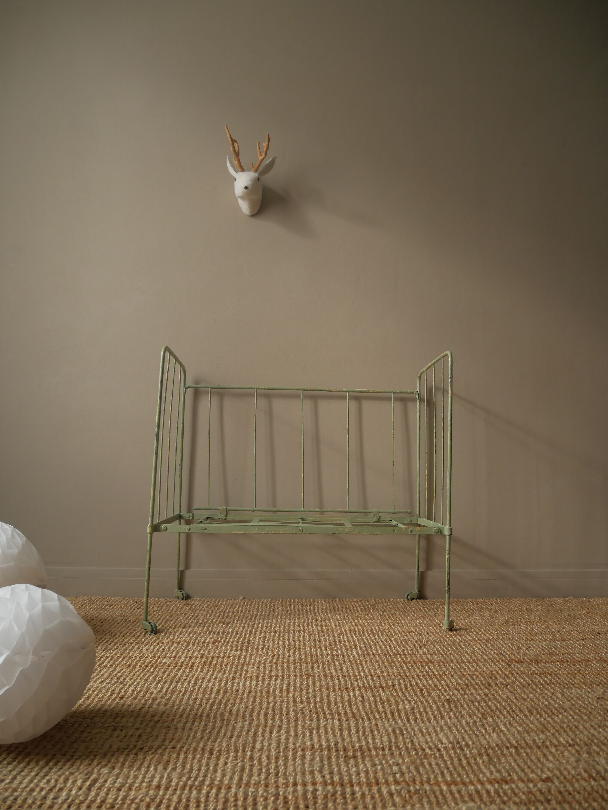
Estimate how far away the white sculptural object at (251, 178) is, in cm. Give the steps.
Opposite edges: (226, 125), (251, 215)
Real size ≈ 27.8 cm
Size in the image = √((251 - 226)² + (215 - 125)²) = 93 px
Focal length ≈ 610 px
Distance = focal length · real size / size in the image = 610 · 27.8 / 93 = 182.3 cm
